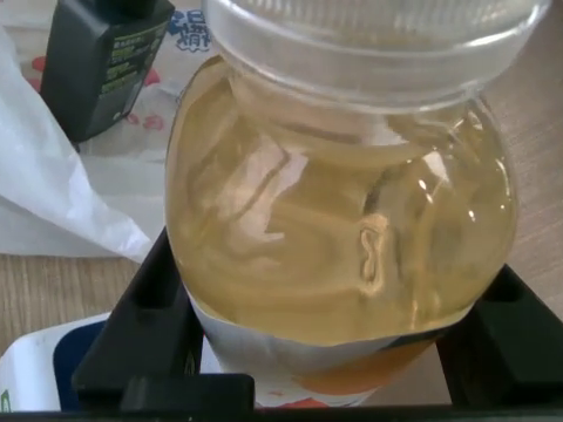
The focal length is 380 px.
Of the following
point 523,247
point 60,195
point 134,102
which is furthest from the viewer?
point 523,247

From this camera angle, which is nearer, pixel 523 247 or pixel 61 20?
pixel 61 20

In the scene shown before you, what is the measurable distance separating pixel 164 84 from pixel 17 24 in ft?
0.360

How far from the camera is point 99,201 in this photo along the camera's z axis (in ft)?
0.625

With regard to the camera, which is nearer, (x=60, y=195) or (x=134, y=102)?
(x=60, y=195)

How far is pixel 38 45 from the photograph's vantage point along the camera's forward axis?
10.31 inches

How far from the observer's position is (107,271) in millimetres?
227

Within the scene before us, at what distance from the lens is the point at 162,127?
1.020 ft

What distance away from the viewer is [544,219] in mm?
380

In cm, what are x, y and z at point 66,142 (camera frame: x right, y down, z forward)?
(-10.7, -3.4, 18.8)

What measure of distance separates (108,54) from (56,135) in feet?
0.182

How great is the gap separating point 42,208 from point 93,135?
95 millimetres

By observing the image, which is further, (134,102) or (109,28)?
(134,102)

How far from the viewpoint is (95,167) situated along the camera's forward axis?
257 mm

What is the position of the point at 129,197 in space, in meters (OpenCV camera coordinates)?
(-0.101, -0.009, 0.253)

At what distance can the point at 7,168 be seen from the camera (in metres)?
0.179

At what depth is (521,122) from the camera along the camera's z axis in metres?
0.376

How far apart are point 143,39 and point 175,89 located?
0.363ft

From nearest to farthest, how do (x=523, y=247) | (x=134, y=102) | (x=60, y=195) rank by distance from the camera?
(x=60, y=195) < (x=134, y=102) < (x=523, y=247)

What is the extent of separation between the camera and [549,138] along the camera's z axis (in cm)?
35.8

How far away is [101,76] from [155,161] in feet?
0.271

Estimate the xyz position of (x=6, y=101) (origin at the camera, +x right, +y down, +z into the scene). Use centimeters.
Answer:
(-12.7, -5.1, 17.3)

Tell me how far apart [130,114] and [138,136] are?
23 mm
